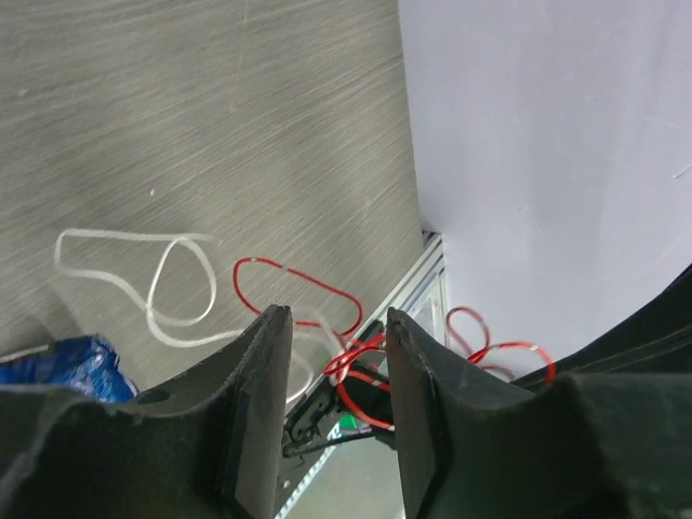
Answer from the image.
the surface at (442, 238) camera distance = 732 mm.
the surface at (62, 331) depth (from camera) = 267 mm.
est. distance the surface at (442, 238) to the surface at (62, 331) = 586 mm.
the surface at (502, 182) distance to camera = 609 mm.
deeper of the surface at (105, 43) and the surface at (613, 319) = The surface at (613, 319).
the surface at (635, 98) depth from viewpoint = 463 mm.
